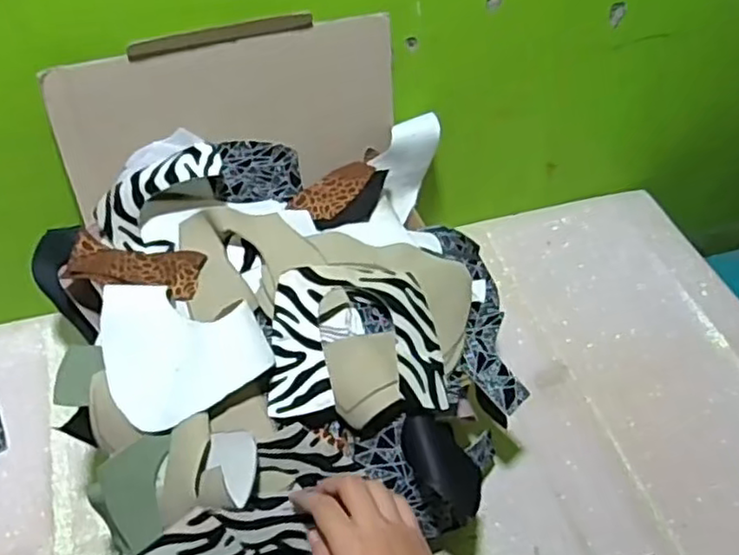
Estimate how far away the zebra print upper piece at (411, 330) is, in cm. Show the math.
Edges: (271, 346), (441, 346)
Physical span ≈ 13.8 cm
Span in pixels = 441 - 271 = 170 px
Focal length ≈ 690 px
Depth = focal length * physical span / span in pixels = 690 * 13.8 / 170 = 56.0 cm
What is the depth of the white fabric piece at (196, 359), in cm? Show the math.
Edges: (102, 359), (274, 359)
Physical span ≈ 13.6 cm
Span in pixels = 274 - 102 = 172 px
Depth = focal length * physical span / span in pixels = 690 * 13.6 / 172 = 54.6 cm
